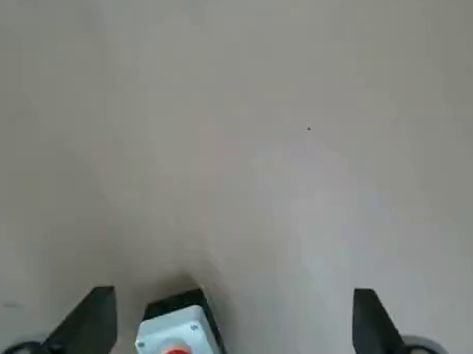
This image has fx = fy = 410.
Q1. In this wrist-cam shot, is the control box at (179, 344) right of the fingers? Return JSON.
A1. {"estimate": false}

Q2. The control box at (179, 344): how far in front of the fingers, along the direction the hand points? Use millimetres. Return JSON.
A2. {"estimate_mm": 237}

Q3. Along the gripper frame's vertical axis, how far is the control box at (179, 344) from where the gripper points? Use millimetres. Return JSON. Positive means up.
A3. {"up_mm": -167}

